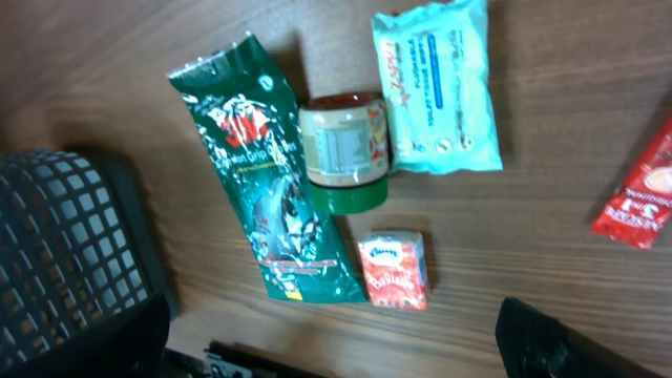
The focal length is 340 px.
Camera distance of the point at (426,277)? Estimated at 31.8 centimeters.
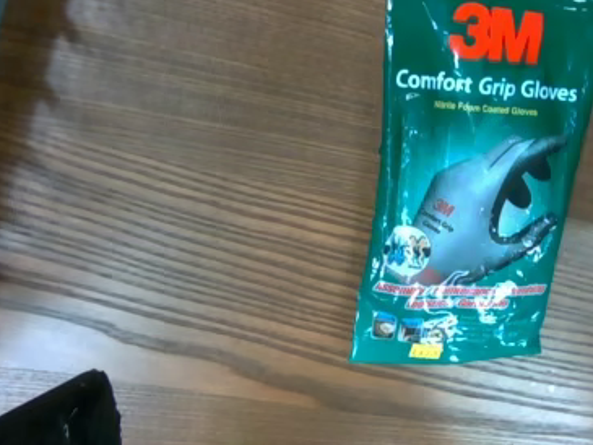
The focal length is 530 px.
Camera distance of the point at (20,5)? Estimated at 28.7 centimeters.
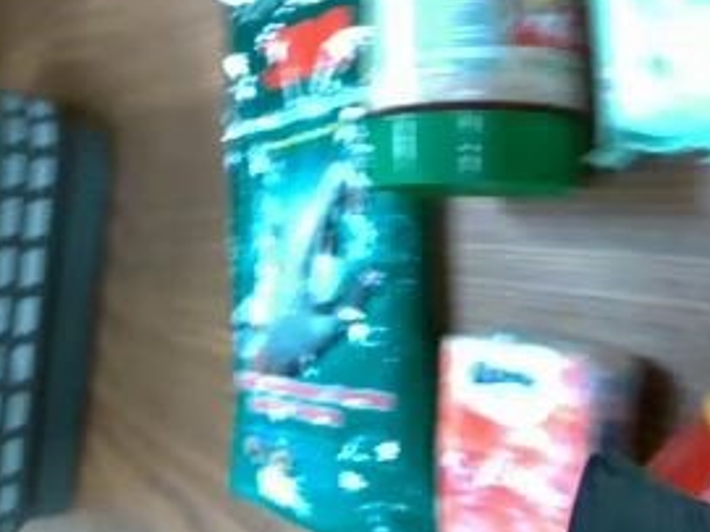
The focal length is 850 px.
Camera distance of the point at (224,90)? Estimated at 48.4 centimeters.
